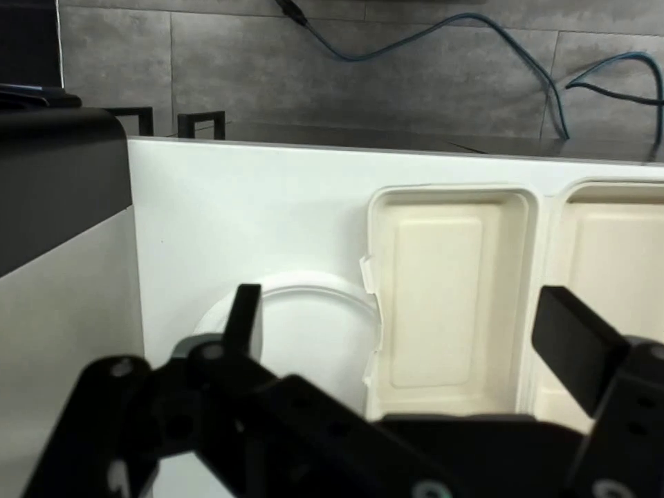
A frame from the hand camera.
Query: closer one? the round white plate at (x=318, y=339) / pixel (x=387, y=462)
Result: Pixel (x=387, y=462) sits closer.
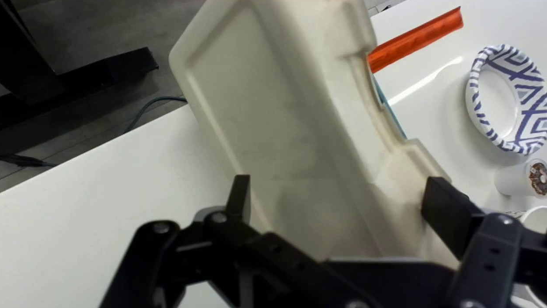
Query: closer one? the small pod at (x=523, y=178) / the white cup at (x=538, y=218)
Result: The white cup sits closer.
